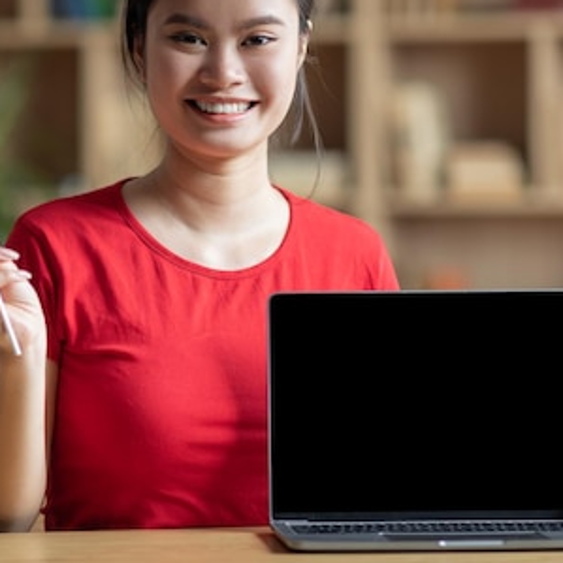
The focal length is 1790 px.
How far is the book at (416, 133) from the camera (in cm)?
462.1
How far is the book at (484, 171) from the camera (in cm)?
457.4
